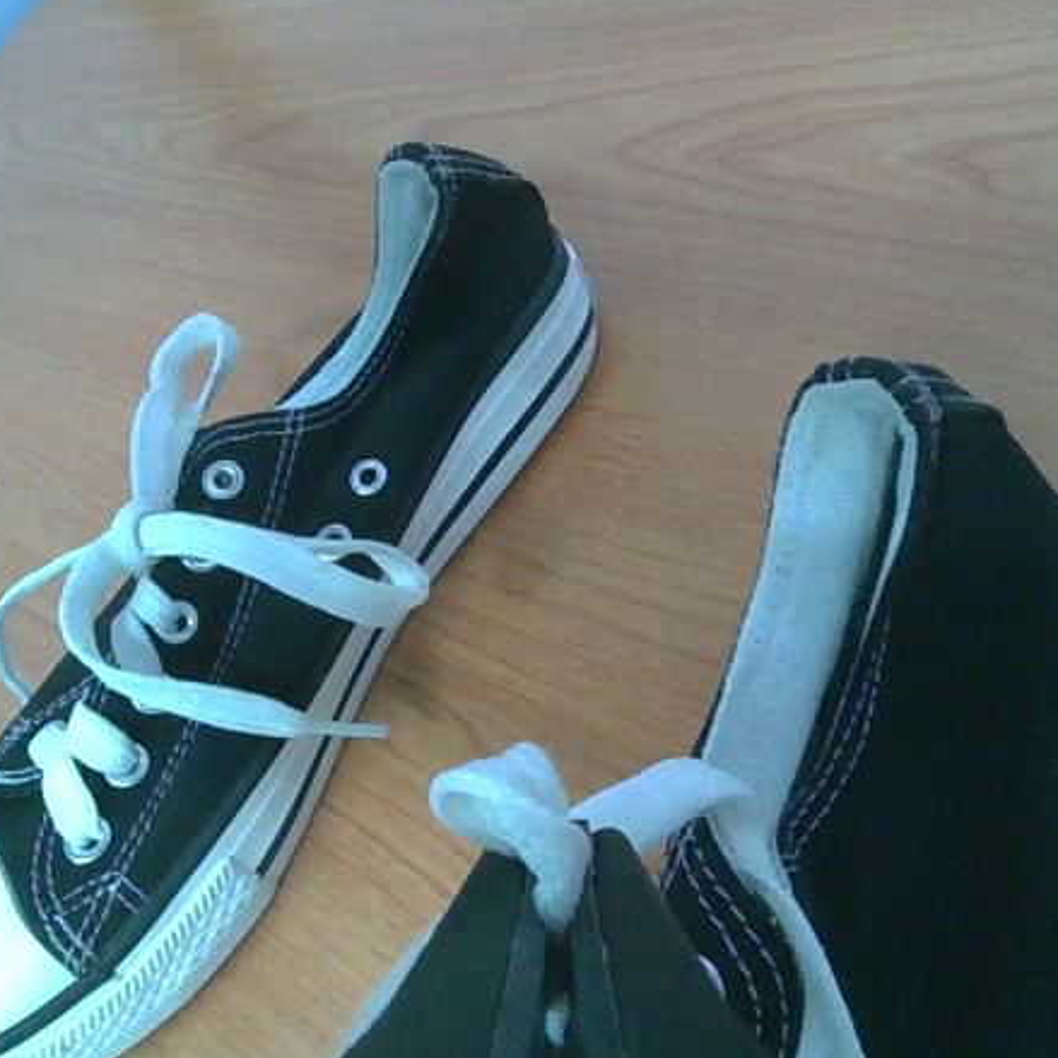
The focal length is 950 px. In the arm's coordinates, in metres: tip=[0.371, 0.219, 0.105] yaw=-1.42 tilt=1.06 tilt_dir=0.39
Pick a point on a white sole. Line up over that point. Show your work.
White sole: at (232, 885)
Going straight down, the gripper lands at: (556, 880)
Offset right in the image ≈ -0.110 m
Offset up in the image ≈ 0.024 m
Image right, in the arm's axes = (cos(yaw), sin(yaw)) = (cos(-1.42), sin(-1.42)) = (0.150, -0.989)
Image up, in the arm's axes = (-sin(yaw), cos(yaw)) = (0.989, 0.150)
Move = offset right × image right + offset up × image up = -0.110 × (0.150, -0.989) + 0.024 × (0.989, 0.150) = (0.007, 0.112) m
Goal = tip + move = (0.371, 0.219) + (0.007, 0.112) = (0.378, 0.331) m
Length of the move = √(0.007² + 0.112²) = 0.112 m
Lined up to begin with (within 0.02 m)? 0.112 ≥ 0.02, so no
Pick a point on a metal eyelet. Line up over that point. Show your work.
Metal eyelet: at (225, 475)
Going straight down, the gripper lands at: (556, 880)
Offset right in the image ≈ -0.104 m
Offset up in the image ≈ 0.109 m
Image right, in the arm's axes = (cos(yaw), sin(yaw)) = (cos(-1.42), sin(-1.42)) = (0.150, -0.989)
Image up, in the arm's axes = (-sin(yaw), cos(yaw)) = (0.989, 0.150)
Move = offset right × image right + offset up × image up = -0.104 × (0.150, -0.989) + 0.109 × (0.989, 0.150) = (0.092, 0.119) m
Goal = tip + move = (0.371, 0.219) + (0.092, 0.119) = (0.463, 0.338) m
Length of the move = √(0.092² + 0.119²) = 0.150 m
Lined up to begin with (within 0.02 m)? 0.150 ≥ 0.02, so no
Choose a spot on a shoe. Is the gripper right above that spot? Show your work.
Shoe: at (119, 837)
Going straight down, the gripper lands at: (556, 880)
Offset right in the image ≈ -0.126 m
Offset up in the image ≈ 0.030 m
Image right, in the arm's axes = (cos(yaw), sin(yaw)) = (cos(-1.42), sin(-1.42)) = (0.150, -0.989)
Image up, in the arm's axes = (-sin(yaw), cos(yaw)) = (0.989, 0.150)
Move = offset right × image right + offset up × image up = -0.126 × (0.150, -0.989) + 0.030 × (0.989, 0.150) = (0.011, 0.129) m
Goal = tip + move = (0.371, 0.219) + (0.011, 0.129) = (0.382, 0.348) m
Length of the move = √(0.011² + 0.129²) = 0.129 m
Lined up (within 0.02 m)? 0.129 ≥ 0.02, so no
